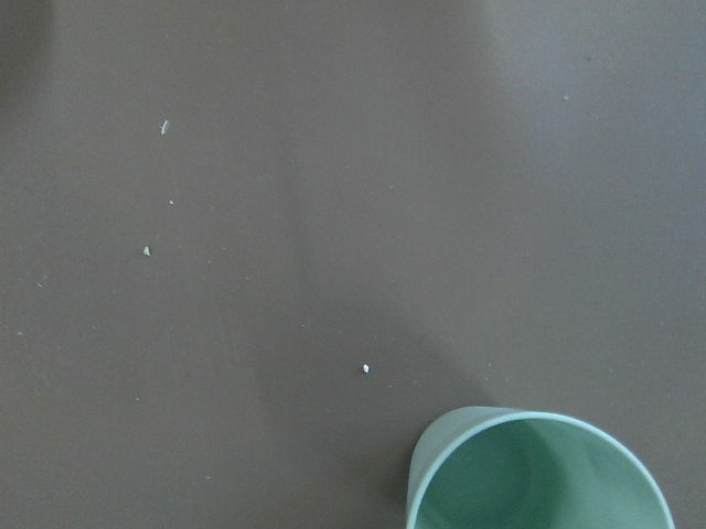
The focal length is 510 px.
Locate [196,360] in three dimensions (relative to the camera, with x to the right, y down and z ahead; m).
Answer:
(-0.070, 0.042, 0.231)

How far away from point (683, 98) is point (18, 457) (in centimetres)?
34.9

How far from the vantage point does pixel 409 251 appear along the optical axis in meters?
0.236

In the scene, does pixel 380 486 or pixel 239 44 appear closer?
pixel 380 486

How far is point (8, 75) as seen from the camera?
247mm

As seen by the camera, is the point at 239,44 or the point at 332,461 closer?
the point at 332,461

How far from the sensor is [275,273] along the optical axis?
9.26 inches

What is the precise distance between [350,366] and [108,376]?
109 millimetres

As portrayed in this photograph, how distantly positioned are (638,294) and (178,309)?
20.9 centimetres

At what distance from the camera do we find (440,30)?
24.8 centimetres

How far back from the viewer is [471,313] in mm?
233

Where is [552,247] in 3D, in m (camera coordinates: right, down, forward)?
(0.091, -0.009, 0.236)

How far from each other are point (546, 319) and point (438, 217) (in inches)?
2.64

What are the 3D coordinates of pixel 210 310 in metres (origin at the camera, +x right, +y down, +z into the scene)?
(-0.065, 0.019, 0.234)

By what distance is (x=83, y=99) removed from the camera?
24.5 centimetres

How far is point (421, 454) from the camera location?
20.9 cm

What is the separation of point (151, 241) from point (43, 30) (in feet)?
0.395

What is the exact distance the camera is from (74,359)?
0.759ft

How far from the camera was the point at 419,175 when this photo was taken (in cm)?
24.0

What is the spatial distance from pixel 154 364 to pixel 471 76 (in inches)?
7.85
